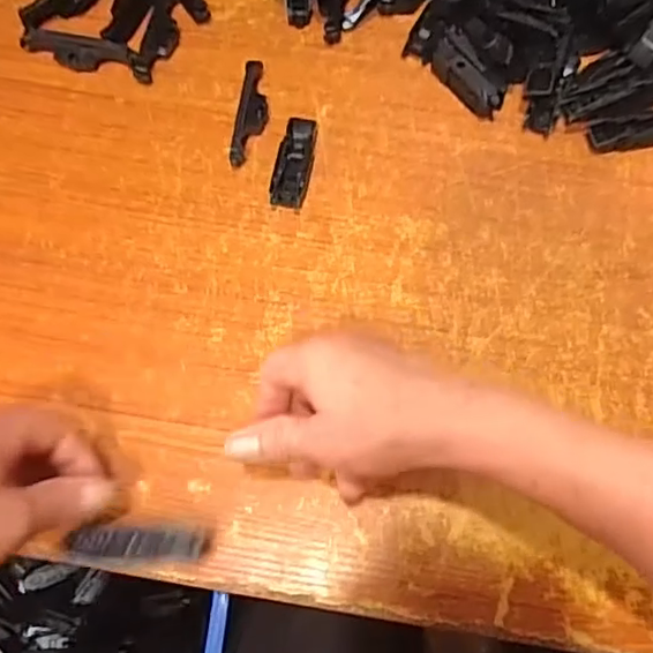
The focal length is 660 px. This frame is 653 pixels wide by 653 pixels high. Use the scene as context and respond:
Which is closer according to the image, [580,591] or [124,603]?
[580,591]

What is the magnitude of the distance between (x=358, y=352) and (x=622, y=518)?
135mm

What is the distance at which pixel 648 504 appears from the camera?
0.805ft

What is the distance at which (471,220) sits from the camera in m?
0.45

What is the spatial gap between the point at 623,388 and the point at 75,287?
0.35 metres

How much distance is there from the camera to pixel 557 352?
409 mm

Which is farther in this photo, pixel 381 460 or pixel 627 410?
pixel 627 410

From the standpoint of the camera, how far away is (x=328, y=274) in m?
0.43

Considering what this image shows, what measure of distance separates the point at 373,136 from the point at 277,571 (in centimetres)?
29.7

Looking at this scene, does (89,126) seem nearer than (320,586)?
No

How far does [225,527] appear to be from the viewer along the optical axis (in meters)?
0.37

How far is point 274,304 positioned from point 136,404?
0.11 m

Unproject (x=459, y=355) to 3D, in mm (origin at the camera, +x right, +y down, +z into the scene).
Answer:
(84, 19, 410)

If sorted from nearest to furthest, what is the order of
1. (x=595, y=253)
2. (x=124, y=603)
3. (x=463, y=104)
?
(x=595, y=253) → (x=463, y=104) → (x=124, y=603)

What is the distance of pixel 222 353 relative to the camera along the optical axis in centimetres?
41.6

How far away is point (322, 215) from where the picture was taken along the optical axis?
450 millimetres

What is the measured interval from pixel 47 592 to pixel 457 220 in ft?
1.85

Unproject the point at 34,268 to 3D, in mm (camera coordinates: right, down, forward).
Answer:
(-189, -36, 440)

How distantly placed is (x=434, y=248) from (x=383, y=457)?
7.50 inches

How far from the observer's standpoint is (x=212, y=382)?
40.9 cm

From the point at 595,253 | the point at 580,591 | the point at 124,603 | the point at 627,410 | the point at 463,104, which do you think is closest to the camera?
the point at 580,591

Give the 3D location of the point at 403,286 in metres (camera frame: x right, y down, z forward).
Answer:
(0.051, -0.025, 0.430)

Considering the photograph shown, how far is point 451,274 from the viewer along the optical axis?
0.43 m
